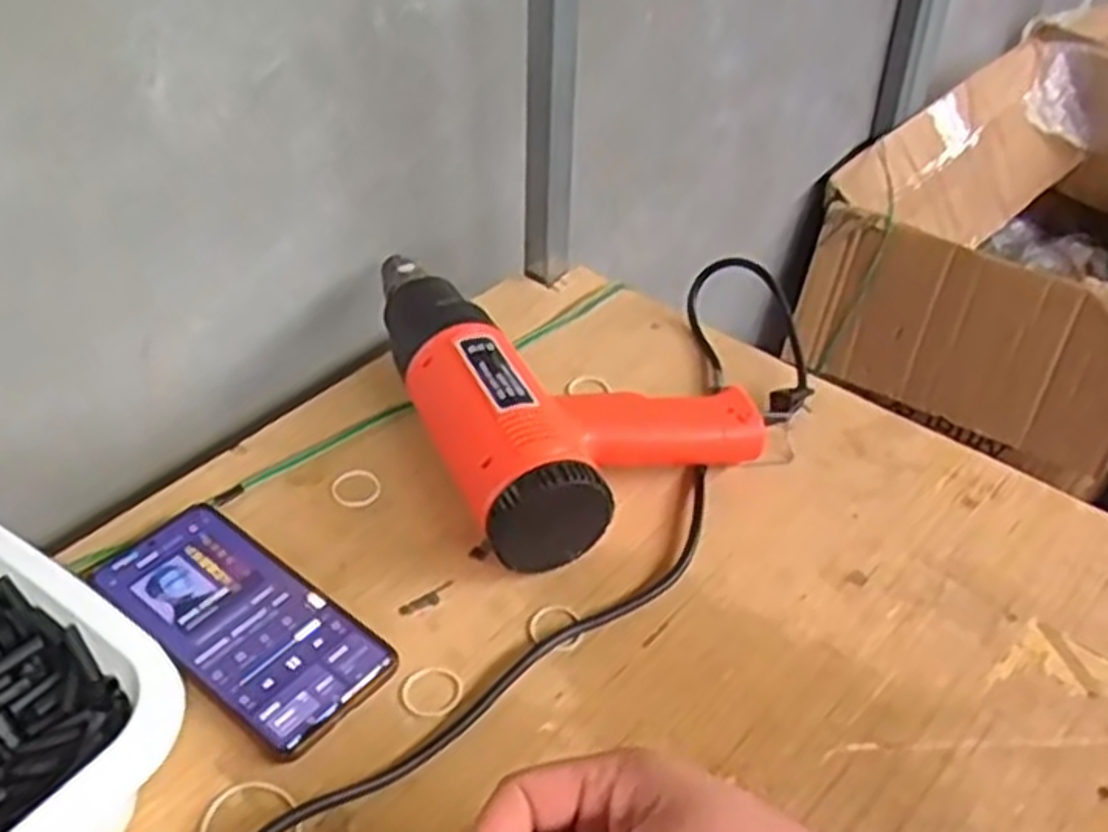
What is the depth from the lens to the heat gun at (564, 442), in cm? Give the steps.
Edge pixels: (383, 305), (762, 455)
True size across the line of sight ≈ 25.8 cm
Size in the image = √((762 − 383)² + (455 − 305)²) = 408 px
Focal length ≈ 1030 px
Depth = focal length × true size / size in the image = 1030 × 25.8 / 408 = 65.1 cm
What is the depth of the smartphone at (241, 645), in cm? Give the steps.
Edge pixels: (147, 533), (347, 709)
True size across the line of sight ≈ 13.7 cm
Size in the image = √((347 − 147)² + (709 − 533)²) = 266 px
Depth = focal length × true size / size in the image = 1030 × 13.7 / 266 = 53.0 cm
